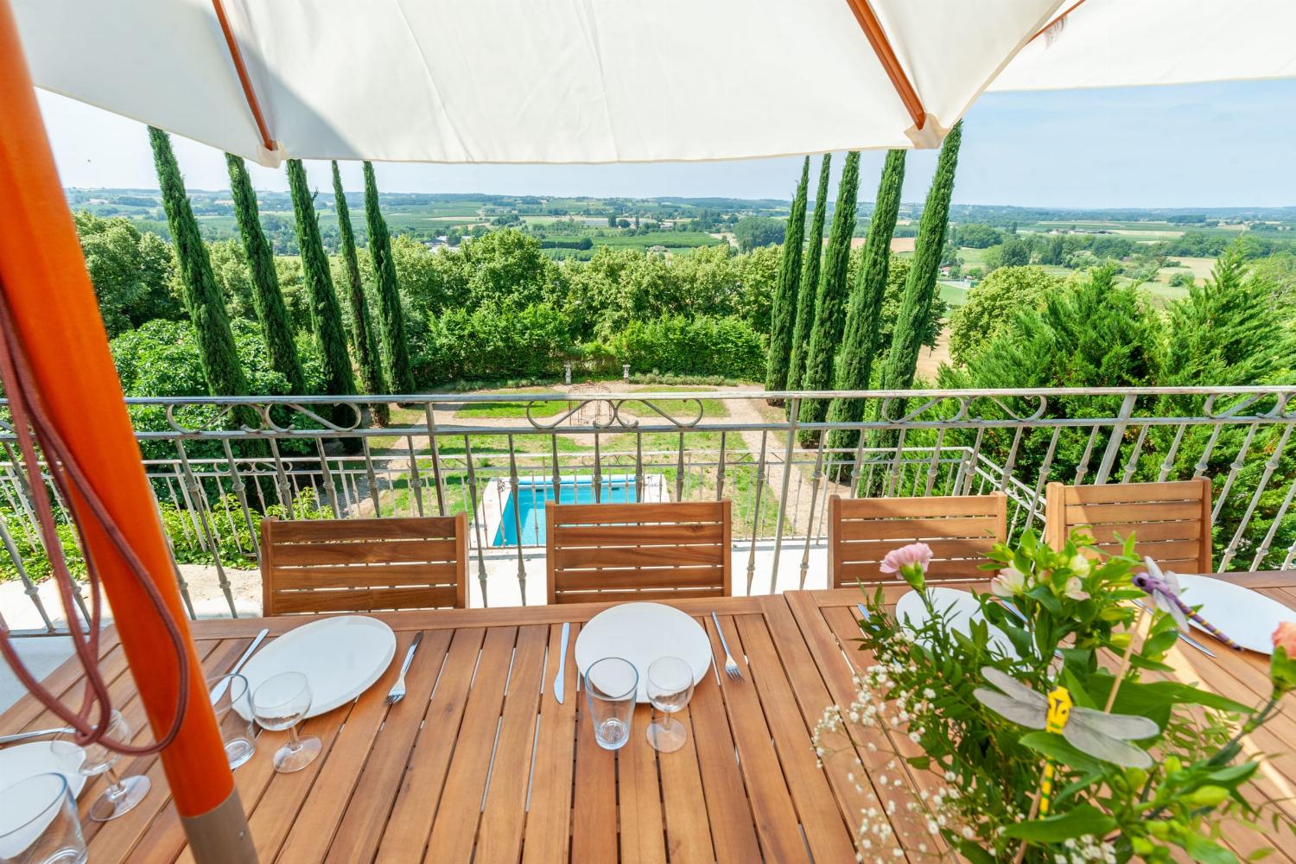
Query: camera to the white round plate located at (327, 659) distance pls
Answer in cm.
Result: About 117.6 cm.
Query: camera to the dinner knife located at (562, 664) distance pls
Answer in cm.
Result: About 117.2 cm.
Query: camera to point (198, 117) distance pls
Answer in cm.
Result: About 134.5 cm.
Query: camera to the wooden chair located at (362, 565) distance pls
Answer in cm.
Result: About 143.8 cm.
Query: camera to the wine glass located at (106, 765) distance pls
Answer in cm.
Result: About 97.3 cm.
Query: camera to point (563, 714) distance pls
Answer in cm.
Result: About 109.2 cm.
